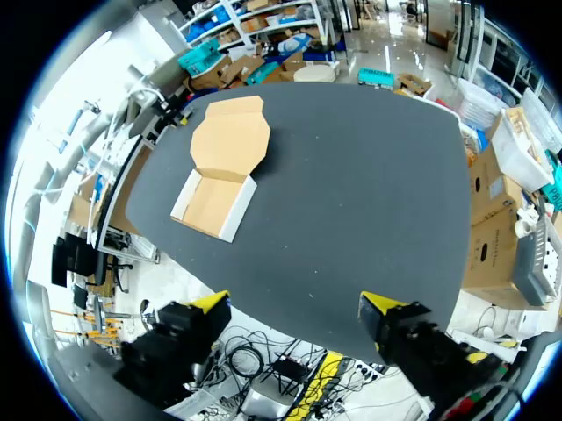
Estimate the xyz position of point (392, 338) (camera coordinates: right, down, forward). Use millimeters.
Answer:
(44, 51, 61)

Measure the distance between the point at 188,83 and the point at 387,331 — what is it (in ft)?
7.976

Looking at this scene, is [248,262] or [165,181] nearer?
[248,262]

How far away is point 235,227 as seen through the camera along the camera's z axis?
0.377 metres

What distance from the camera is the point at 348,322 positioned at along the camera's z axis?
0.902 ft

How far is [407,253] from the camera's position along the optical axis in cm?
28.1

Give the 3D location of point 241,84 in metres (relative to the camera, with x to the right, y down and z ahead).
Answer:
(-0.570, -1.531, 1.528)

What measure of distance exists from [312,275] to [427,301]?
22.4cm

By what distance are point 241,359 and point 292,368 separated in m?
0.325

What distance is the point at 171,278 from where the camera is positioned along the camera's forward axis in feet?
4.335

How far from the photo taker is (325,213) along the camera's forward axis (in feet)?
1.127

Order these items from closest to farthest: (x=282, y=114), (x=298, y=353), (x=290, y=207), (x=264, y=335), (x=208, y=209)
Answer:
1. (x=290, y=207)
2. (x=208, y=209)
3. (x=282, y=114)
4. (x=298, y=353)
5. (x=264, y=335)

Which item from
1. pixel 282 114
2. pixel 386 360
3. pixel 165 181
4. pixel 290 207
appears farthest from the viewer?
pixel 165 181

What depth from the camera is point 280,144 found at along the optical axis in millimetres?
427

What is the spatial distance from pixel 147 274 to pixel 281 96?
6.613 feet

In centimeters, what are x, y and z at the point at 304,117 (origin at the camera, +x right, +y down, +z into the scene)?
(3.0, -29.2, 43.9)

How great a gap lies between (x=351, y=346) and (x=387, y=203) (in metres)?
0.270

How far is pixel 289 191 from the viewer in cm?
37.8

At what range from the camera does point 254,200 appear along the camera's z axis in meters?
0.395

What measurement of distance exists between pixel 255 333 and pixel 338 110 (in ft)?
3.672

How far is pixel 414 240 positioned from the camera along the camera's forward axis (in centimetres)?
28.4

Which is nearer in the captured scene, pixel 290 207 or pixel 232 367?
pixel 290 207

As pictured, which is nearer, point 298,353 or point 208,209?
point 208,209
